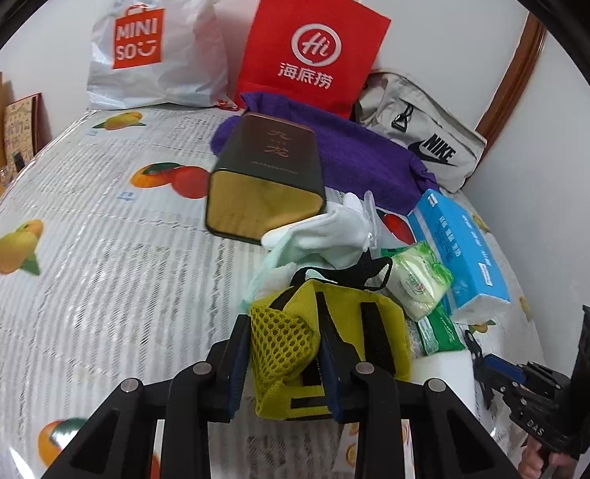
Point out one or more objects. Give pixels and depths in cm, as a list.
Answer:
- bench (88, 243): 13.7 cm
- yellow pouch (326, 334): 9.2 cm

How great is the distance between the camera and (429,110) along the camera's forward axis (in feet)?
1.31

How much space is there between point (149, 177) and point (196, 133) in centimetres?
11.7

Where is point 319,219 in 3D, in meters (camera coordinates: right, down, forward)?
(0.014, -0.011, 0.136)

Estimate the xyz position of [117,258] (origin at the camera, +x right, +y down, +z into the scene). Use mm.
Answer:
(-126, 11, 140)

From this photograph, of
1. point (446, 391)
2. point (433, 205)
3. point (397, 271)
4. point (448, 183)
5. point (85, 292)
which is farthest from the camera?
point (448, 183)

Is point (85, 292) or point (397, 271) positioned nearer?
point (85, 292)

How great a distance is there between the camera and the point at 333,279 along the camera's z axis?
131 millimetres

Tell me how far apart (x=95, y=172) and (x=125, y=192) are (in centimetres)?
6.0

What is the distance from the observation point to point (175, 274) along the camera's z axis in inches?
5.94

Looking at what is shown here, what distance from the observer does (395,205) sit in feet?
0.99

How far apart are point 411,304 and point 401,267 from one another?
31 millimetres

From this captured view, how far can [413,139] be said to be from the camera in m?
0.43

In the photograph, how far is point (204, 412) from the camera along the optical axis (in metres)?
0.06

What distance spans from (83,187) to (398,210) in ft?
1.22

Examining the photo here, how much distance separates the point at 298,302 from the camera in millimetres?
106

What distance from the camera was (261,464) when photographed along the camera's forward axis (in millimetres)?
88

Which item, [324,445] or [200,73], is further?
[200,73]
